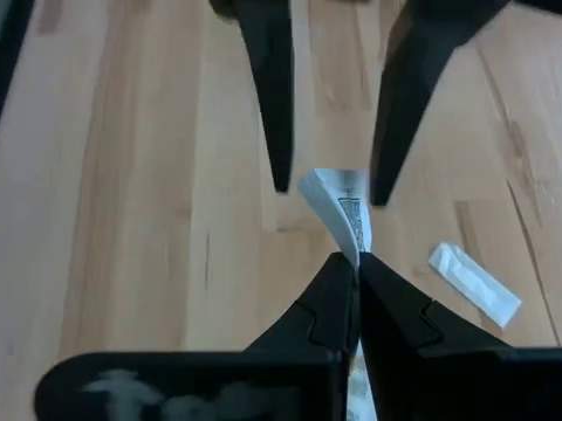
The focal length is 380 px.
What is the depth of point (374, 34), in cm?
32.2
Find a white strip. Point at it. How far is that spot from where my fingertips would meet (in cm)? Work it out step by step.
Where the fingertips would meet: pixel (361, 274), depth ≈ 10.9 cm
White strip: pixel (451, 262), depth ≈ 24.6 cm
Forward = object depth − fingertip depth = 24.6 − 10.9 = 13.7 cm
Right of the fingertips ≈ 7.1 cm
Down from the fingertips ≈ 1.6 cm
Total distance = √(forward² + right² + down²) = √(13.7² + 7.1² + 1.6²) = 15.5 cm
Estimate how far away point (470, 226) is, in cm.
25.6
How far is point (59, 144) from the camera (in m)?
0.267
